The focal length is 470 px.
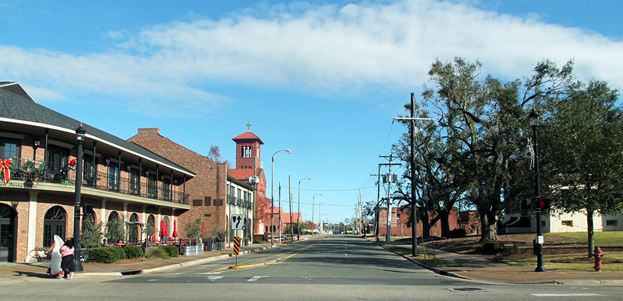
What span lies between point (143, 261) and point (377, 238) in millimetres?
45189

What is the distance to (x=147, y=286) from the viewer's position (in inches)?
570

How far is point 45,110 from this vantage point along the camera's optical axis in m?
26.9

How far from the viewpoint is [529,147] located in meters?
26.3

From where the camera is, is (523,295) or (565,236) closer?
(523,295)

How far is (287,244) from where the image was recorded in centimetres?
5616

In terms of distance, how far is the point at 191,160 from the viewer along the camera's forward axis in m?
45.3

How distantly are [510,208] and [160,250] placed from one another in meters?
23.1

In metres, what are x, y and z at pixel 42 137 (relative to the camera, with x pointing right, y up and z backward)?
(-14.27, 0.69, -24.73)

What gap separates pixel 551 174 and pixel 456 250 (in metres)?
13.8

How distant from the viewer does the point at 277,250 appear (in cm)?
4150

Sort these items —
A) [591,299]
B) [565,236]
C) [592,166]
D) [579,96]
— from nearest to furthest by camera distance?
1. [591,299]
2. [592,166]
3. [579,96]
4. [565,236]

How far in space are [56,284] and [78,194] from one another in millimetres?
5009

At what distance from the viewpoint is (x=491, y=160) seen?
34969 mm

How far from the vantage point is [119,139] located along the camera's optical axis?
36.8 m

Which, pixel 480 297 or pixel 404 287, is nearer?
pixel 480 297

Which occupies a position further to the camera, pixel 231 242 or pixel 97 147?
pixel 231 242

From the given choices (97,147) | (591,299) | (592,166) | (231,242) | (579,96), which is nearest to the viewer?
(591,299)

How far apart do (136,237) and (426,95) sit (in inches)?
1027

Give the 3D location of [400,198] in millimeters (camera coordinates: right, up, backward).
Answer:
(10239, -5561, -53625)

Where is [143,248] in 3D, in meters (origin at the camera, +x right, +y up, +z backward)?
(-10.08, -5.85, -27.92)

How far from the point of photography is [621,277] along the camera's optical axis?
51.5ft

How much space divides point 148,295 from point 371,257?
769 inches
